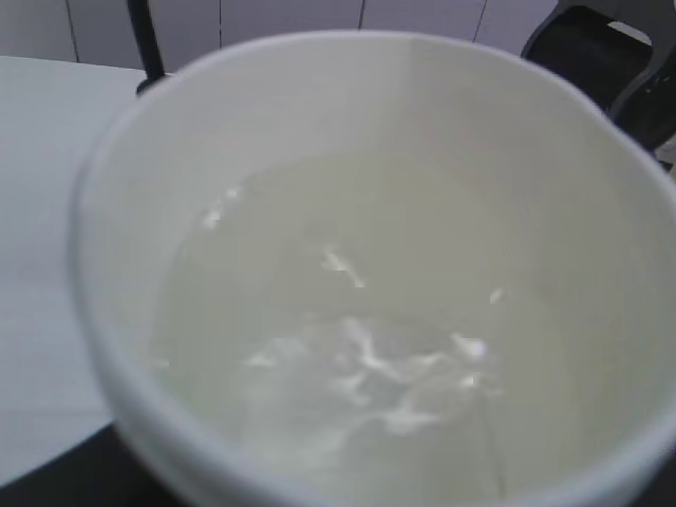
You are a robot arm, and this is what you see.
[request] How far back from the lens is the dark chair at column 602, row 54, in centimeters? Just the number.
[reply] 27.4
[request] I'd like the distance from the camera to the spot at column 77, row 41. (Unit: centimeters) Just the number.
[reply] 121.8
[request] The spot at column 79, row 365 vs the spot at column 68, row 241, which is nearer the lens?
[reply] spot at column 79, row 365
